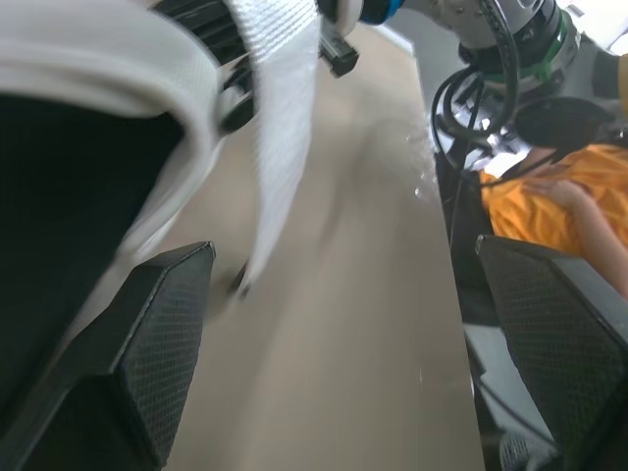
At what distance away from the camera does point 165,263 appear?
0.252 ft

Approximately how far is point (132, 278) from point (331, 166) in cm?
20.6

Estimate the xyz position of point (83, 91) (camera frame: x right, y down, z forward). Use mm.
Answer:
(-57, -35, 94)

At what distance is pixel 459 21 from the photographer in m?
0.252

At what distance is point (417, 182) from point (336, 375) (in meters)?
0.206

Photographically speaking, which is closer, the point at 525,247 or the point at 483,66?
the point at 525,247

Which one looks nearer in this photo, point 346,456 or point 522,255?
point 522,255

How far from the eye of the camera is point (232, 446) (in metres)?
0.117

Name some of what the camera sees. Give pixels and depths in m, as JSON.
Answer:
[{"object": "hanging strap", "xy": [286, 129], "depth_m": 0.121}]

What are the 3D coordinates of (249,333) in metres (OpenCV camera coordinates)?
(-0.025, 0.038, 0.147)

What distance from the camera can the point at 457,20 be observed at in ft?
0.825

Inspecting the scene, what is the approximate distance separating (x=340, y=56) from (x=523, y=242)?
0.391ft

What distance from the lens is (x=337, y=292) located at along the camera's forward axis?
185 mm

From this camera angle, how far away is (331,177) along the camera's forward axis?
0.843ft

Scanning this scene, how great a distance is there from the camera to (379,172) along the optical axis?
29.6cm

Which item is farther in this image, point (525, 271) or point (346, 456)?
point (346, 456)

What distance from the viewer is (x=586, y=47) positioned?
0.276 metres

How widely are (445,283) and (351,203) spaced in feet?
0.250
